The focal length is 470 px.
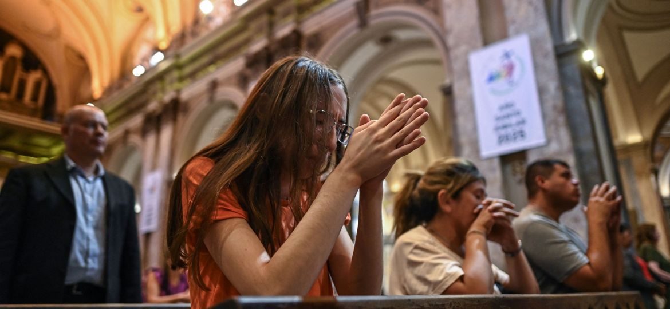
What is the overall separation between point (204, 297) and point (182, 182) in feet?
0.83

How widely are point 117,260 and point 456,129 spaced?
12.6 feet

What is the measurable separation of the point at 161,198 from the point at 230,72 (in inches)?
117

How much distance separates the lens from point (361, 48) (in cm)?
709

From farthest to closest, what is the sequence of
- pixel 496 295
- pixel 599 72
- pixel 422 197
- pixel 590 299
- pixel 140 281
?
pixel 599 72, pixel 140 281, pixel 422 197, pixel 590 299, pixel 496 295

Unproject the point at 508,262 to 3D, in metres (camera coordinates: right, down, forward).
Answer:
(0.73, 0.45, 1.96)

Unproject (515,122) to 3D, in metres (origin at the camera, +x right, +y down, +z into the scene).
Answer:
(1.81, -0.32, 4.70)

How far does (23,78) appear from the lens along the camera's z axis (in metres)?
5.75

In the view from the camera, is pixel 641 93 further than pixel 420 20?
Yes

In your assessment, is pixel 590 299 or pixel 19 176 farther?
pixel 19 176

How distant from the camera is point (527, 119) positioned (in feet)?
15.1

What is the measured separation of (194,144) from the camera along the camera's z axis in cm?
979

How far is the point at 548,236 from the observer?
7.05 ft

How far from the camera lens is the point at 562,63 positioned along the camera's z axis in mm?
4691

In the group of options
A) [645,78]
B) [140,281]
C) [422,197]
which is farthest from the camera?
[645,78]

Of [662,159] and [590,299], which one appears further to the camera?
[662,159]

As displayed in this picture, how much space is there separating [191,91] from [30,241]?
26.2 ft

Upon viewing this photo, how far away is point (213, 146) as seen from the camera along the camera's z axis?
3.70 ft

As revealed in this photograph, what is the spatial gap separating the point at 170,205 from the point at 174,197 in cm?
3

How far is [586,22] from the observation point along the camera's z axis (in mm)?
5332

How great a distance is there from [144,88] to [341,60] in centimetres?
626

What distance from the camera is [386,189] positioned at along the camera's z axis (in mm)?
12500

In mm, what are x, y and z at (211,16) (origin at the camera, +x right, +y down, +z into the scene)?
(-2645, -2938, 10008)
